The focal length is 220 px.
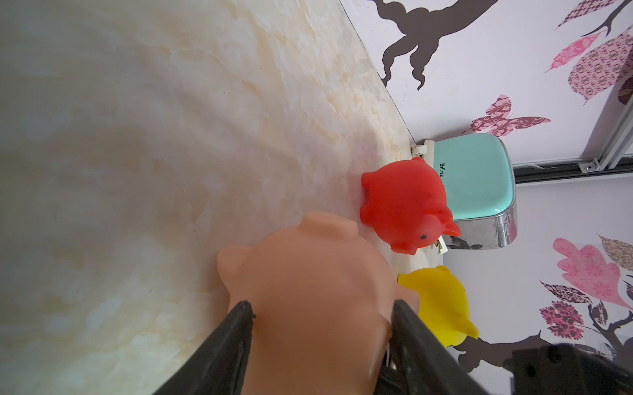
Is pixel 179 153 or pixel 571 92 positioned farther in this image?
pixel 571 92

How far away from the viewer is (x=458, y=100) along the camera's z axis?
1.763 feet

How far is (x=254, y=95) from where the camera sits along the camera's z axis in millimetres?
184

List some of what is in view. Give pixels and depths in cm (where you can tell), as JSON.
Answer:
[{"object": "red piggy bank", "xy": [404, 205], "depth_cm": 26.7}, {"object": "yellow piggy bank", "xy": [441, 304], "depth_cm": 34.1}, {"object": "peach-pink piggy bank", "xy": [315, 274]}]

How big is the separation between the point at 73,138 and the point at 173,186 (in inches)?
1.74

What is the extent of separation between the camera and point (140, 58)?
12.3 centimetres

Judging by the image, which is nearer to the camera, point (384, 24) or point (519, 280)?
point (384, 24)

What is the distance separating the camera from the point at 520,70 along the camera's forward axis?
0.451 m

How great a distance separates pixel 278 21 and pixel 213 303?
237 mm

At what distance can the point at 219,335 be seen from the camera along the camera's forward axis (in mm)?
74

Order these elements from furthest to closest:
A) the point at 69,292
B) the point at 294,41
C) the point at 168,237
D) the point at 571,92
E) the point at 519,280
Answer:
the point at 519,280, the point at 571,92, the point at 294,41, the point at 168,237, the point at 69,292

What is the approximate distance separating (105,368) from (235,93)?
0.165 metres

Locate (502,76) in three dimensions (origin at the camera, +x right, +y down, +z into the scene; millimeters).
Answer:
(388, -224, 468)

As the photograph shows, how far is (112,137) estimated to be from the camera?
0.110 metres

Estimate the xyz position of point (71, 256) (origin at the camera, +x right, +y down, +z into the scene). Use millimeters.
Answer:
(-107, 27, 96)

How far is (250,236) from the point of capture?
6.61 inches

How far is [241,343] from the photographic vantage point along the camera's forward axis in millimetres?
87

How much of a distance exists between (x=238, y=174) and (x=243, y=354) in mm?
109
